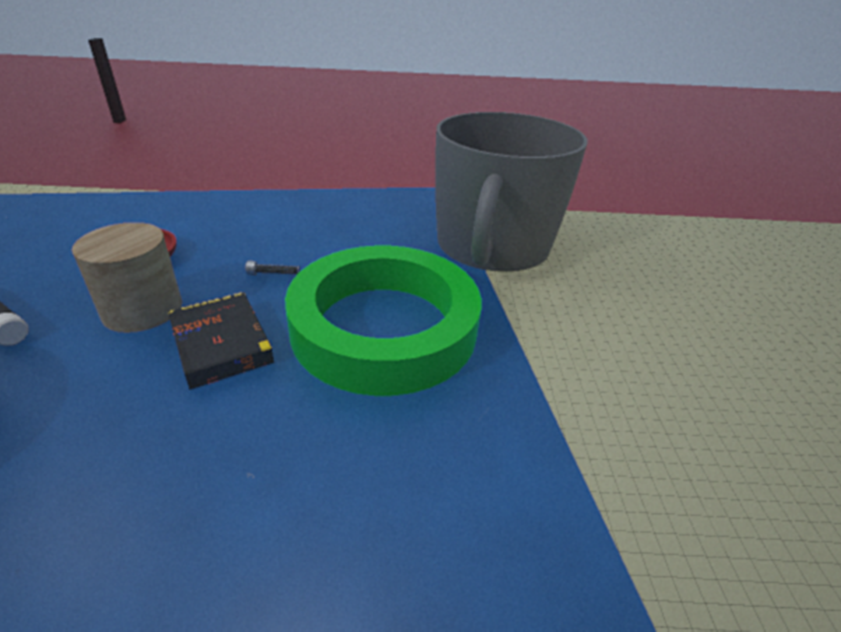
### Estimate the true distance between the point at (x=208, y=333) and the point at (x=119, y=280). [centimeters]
5.3 cm

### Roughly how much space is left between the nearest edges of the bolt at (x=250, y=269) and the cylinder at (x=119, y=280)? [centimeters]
4.2 cm

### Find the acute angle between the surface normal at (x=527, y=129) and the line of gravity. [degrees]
88°

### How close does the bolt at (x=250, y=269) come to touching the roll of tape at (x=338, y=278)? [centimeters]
2.2 cm

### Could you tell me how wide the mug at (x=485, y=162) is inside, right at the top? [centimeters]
9.4 cm

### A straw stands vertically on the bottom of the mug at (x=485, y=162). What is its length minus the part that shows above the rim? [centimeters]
8.0 cm

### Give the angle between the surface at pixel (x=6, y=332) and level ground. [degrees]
89°

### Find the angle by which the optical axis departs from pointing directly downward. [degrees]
52°

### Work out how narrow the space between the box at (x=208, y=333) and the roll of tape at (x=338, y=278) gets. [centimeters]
1.1 cm

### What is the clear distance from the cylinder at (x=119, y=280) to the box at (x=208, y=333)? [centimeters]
0.7 cm

